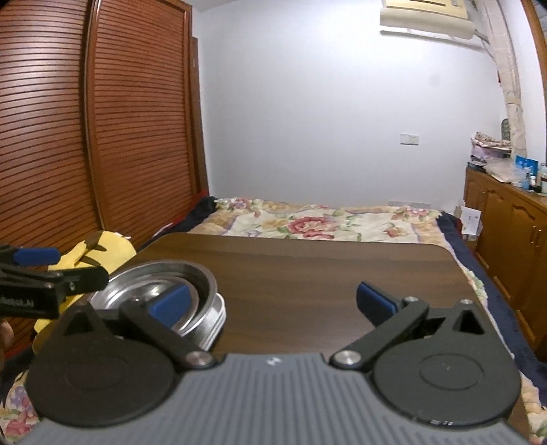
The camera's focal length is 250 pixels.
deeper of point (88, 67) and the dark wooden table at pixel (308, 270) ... point (88, 67)
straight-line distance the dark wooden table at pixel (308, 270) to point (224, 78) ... 233.2 cm
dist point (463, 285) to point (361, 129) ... 192.7 cm
